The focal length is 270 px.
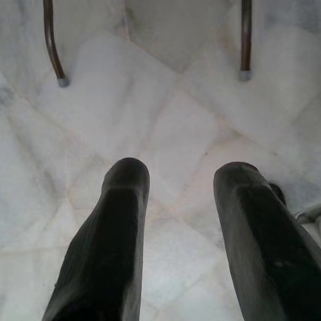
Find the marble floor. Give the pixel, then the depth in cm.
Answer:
(14, 167), 72.6 cm

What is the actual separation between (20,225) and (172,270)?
423 mm

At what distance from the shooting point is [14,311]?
74.2 cm

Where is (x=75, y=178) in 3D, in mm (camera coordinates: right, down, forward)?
(-214, 46, 683)

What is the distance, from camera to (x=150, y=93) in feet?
2.069

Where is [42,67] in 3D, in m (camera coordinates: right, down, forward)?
(-0.304, -0.238, 0.697)

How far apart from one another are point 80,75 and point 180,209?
1.330 feet

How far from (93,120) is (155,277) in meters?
0.404

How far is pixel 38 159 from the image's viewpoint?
70.8 centimetres

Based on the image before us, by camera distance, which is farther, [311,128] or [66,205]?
[66,205]

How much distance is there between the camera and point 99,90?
2.167 ft

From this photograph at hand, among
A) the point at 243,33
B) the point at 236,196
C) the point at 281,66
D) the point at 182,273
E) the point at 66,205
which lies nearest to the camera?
the point at 236,196

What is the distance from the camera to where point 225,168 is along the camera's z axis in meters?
0.099

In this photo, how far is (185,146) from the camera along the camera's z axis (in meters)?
0.615

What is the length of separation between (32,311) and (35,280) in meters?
0.086

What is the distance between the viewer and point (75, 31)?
26.45 inches

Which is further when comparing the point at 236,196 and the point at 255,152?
the point at 255,152

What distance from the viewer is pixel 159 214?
0.633 metres
